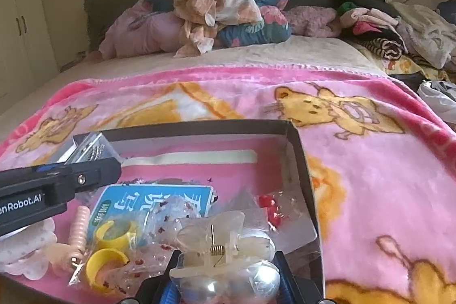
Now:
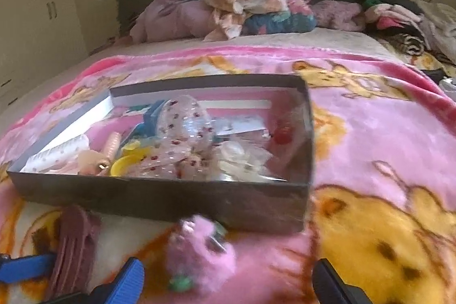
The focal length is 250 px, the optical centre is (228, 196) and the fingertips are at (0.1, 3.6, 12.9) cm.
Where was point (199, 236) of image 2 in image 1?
out of view
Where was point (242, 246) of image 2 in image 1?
out of view
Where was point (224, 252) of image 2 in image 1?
out of view
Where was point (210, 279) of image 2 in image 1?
out of view
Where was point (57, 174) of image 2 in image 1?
[27, 280]
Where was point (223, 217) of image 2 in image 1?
out of view
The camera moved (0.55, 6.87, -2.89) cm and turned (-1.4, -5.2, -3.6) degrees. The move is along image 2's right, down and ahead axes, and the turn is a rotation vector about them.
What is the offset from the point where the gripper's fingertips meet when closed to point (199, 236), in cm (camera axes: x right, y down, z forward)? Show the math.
Match in image 1: out of view, so can't triangulate
Estimated depth ≈ 11.5 cm
Right of the camera = (x - centre x) * depth / focal length = (199 - 228) * 11.5 / 250 = -1.3 cm
Down from the camera = (y - centre y) * depth / focal length = (236 - 196) * 11.5 / 250 = 1.8 cm
Offset = (right, down, depth) - fingertips = (-1.3, 1.8, 11.5) - (0.1, 3.6, 12.9) = (-1.4, -1.8, -1.4) cm
Would the fingertips close on that exact spot? no
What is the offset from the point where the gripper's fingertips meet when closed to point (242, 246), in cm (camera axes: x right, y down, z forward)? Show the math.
Match in image 1: out of view, so can't triangulate
Estimated depth ≈ 14.9 cm
Right of the camera = (x - centre x) * depth / focal length = (242 - 228) * 14.9 / 250 = 0.8 cm
Down from the camera = (y - centre y) * depth / focal length = (246 - 196) * 14.9 / 250 = 3.0 cm
Offset = (right, down, depth) - fingertips = (0.8, 3.0, 14.9) - (0.1, 3.6, 12.9) = (0.7, -0.6, 2.0) cm
Would the fingertips close on that exact spot? no
